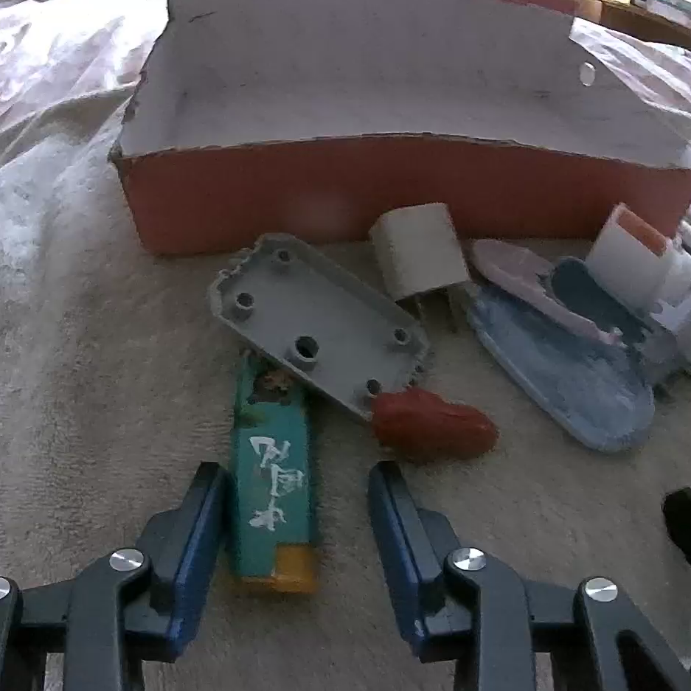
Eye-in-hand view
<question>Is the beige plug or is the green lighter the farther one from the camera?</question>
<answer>the beige plug</answer>
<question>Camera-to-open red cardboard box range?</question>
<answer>about 15.6 cm</answer>
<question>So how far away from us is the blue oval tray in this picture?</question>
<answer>about 13.2 cm</answer>
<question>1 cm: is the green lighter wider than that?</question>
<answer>yes</answer>
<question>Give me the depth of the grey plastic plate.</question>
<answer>about 14.1 cm</answer>
